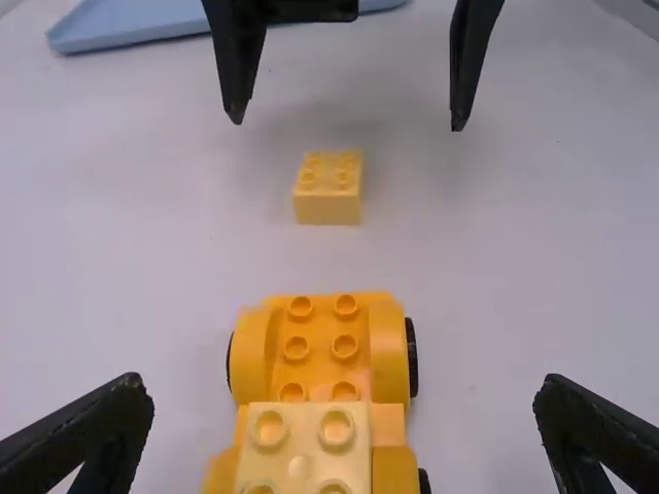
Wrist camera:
According to the camera on the gripper, do we move up or down to point at the pale yellow block at (x=302, y=438)?
(A) down (B) up
Answer: (A)
Estimate depth: the pale yellow block at (x=302, y=438).
(A) 10 centimeters (B) 7 centimeters
Answer: (A)
L/R offset to the pale yellow block at (x=302, y=438) from the tips? No need to be exact.
Answer: left 1 centimeter
